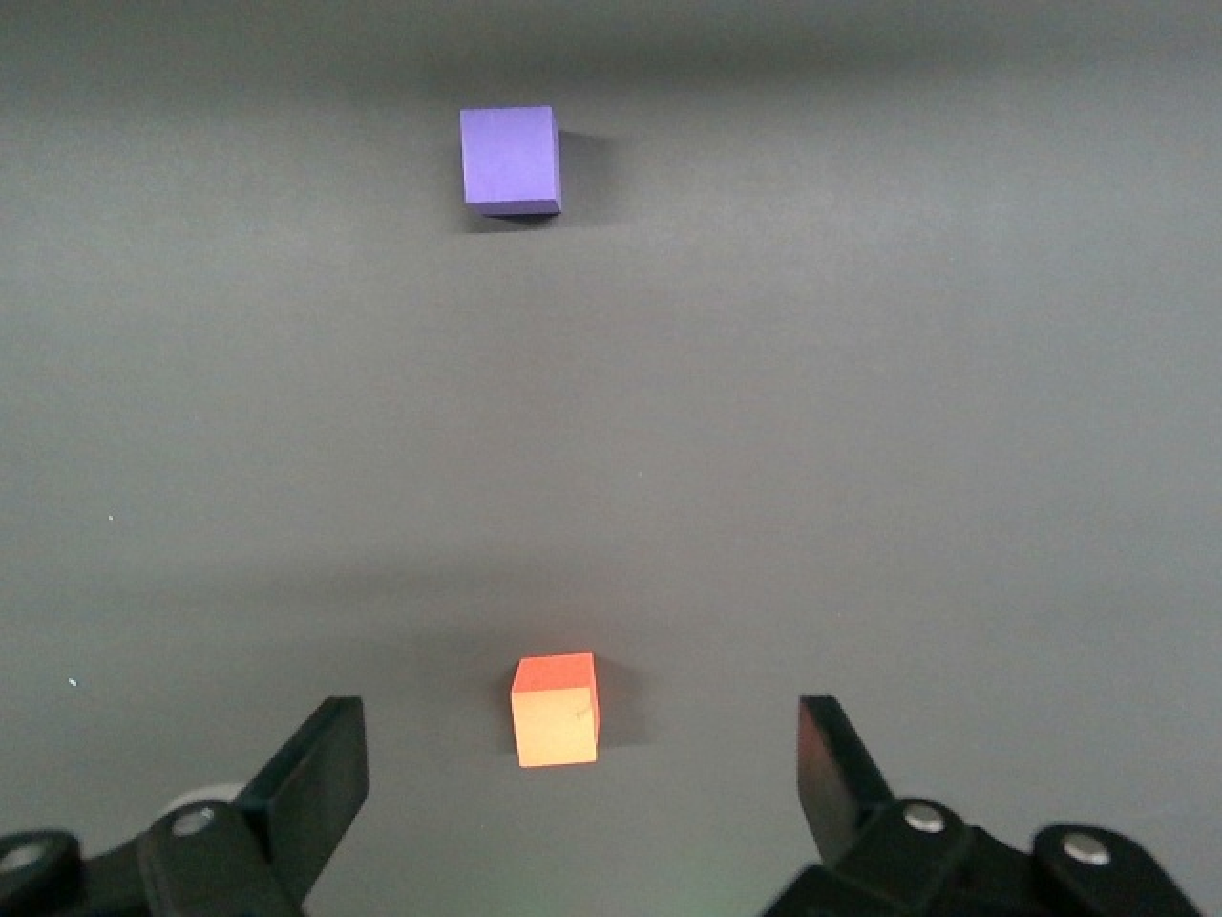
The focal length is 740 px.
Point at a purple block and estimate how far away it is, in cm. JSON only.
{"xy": [510, 144], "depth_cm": 49.2}
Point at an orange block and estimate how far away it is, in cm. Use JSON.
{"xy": [554, 696], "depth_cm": 55.7}
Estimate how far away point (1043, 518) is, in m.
0.595
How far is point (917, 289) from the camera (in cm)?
56.4
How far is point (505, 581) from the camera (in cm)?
60.5
